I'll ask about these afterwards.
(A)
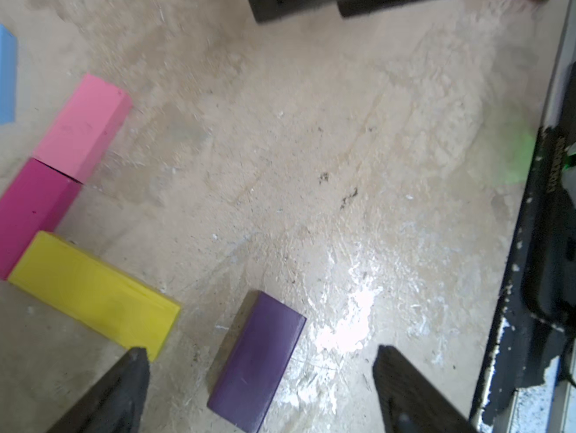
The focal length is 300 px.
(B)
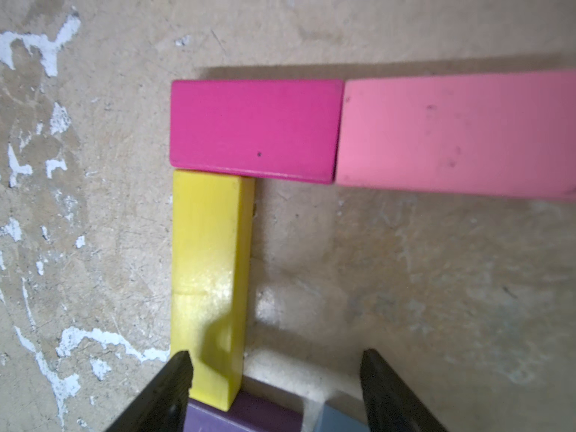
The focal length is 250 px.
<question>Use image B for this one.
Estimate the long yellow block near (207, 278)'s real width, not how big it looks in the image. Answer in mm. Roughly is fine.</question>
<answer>31 mm</answer>
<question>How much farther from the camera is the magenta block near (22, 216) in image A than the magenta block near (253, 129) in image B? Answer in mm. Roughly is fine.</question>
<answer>82 mm</answer>
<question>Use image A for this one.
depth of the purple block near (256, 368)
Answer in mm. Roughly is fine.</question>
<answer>155 mm</answer>
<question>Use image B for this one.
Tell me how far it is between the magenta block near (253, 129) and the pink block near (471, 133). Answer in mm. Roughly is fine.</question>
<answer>61 mm</answer>
